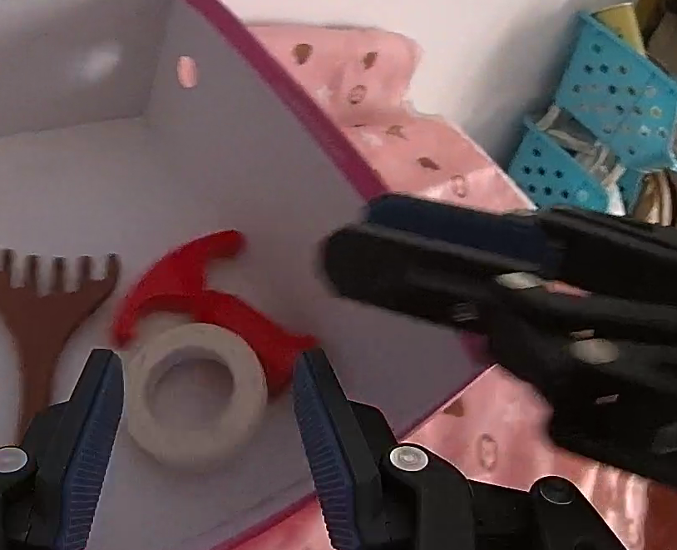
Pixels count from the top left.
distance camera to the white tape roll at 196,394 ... 20.9 cm.
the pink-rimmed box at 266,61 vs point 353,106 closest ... The pink-rimmed box at 266,61.
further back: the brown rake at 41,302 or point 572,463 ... Point 572,463.
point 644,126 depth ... 69.1 cm.
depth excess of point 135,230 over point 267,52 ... 4.2 cm.
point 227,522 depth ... 18.9 cm.
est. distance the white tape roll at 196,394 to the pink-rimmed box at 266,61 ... 14.7 cm.
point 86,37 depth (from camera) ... 22.0 cm.
